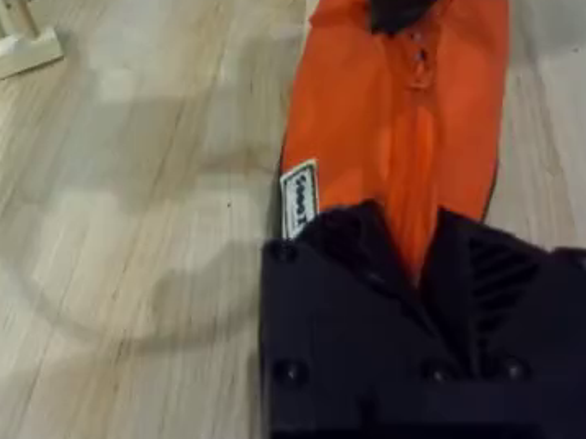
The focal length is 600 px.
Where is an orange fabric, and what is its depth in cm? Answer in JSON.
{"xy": [396, 94], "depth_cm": 20.1}
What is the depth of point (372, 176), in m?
0.197
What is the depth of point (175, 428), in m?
0.230
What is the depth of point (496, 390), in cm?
10.3
